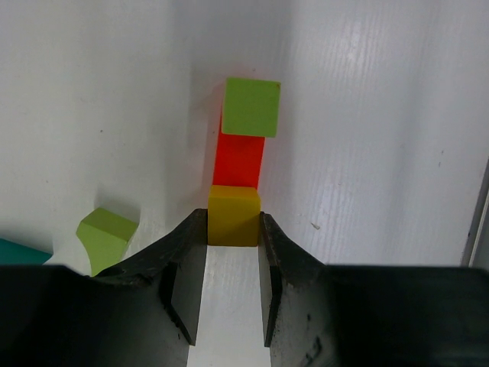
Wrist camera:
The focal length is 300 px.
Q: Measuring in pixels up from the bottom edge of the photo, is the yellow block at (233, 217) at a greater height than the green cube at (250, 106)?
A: no
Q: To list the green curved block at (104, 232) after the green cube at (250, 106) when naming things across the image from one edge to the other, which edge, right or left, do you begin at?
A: right
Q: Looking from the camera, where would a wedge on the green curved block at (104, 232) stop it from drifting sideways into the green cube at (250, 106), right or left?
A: right
